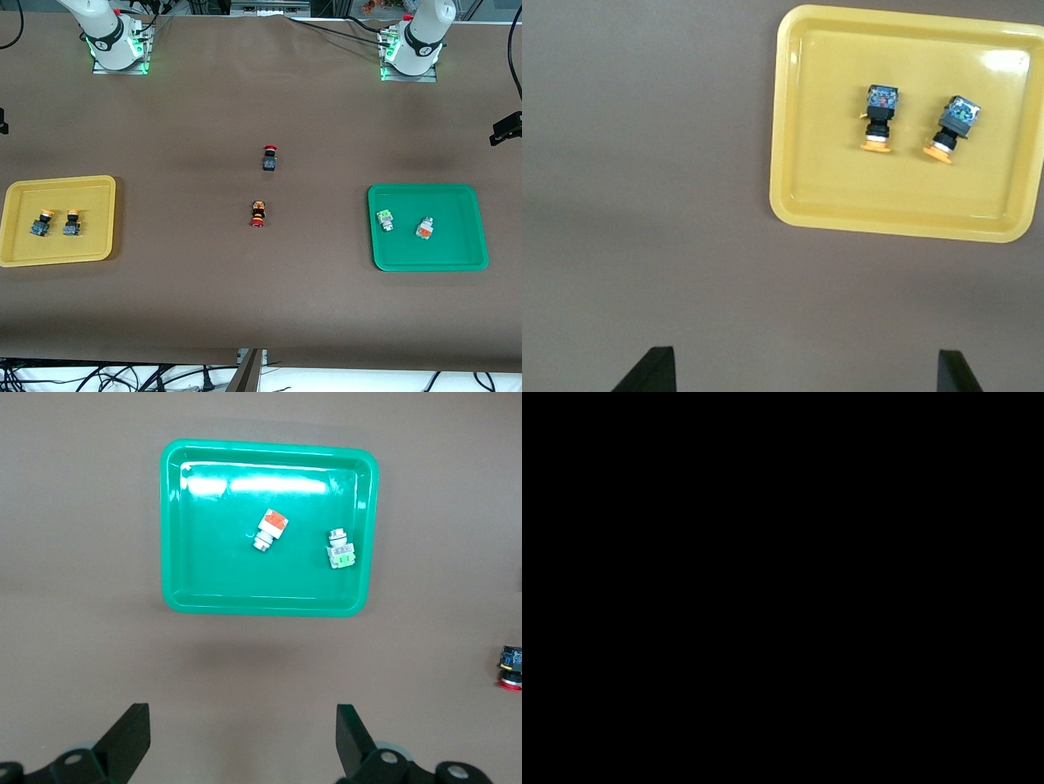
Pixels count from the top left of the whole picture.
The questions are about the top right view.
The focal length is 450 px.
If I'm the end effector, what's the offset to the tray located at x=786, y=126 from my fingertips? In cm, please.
Left 5.3 cm, up 10.1 cm, forward 40.6 cm.
